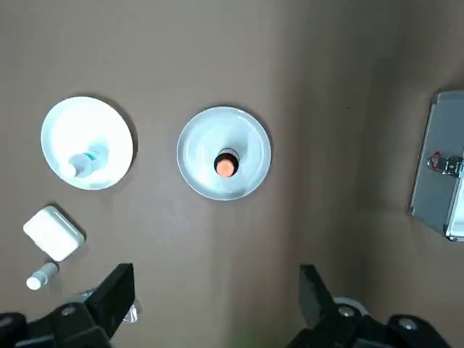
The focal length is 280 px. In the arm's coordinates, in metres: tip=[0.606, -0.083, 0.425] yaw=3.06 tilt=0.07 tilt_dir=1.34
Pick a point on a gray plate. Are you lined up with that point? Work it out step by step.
Gray plate: pixel (249, 138)
Going straight down, the gripper lands at: (233, 170)
Offset right in the picture ≈ 0.029 m
Offset up in the picture ≈ 0.048 m
Picture right, in the arm's axes = (cos(yaw), sin(yaw)) = (cos(3.06), sin(3.06)) = (-0.997, 0.082)
Picture up, in the arm's axes = (-sin(yaw), cos(yaw)) = (-0.082, -0.997)
Move = offset right · picture right + offset up · picture up = 0.029 · (-0.997, 0.082) + 0.048 · (-0.082, -0.997) = (-0.033, -0.045) m
Goal = tip + move = (0.606, -0.083) + (-0.033, -0.045) = (0.573, -0.128) m
Distance to move = √((-0.033)² + (-0.045)²) = 0.056 m
Lined up (within 0.02 m)? 0.056 ≥ 0.02, so no
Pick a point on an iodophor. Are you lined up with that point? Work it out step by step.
Iodophor: pixel (226, 164)
Going straight down, the gripper lands at: (233, 170)
Offset right in the picture ≈ -0.012 m
Offset up in the picture ≈ 0.009 m
Picture right, in the arm's axes = (cos(yaw), sin(yaw)) = (cos(3.06), sin(3.06)) = (-0.997, 0.082)
Picture up, in the arm's axes = (-sin(yaw), cos(yaw)) = (-0.082, -0.997)
Move = offset right · picture right + offset up · picture up = -0.012 · (-0.997, 0.082) + 0.009 · (-0.082, -0.997) = (0.011, -0.010) m
Goal = tip + move = (0.606, -0.083) + (0.011, -0.010) = (0.617, -0.093) m
Distance to move = √(0.011² + (-0.010)²) = 0.015 m
Lined up (within 0.02 m)? 0.015 < 0.02, so yes
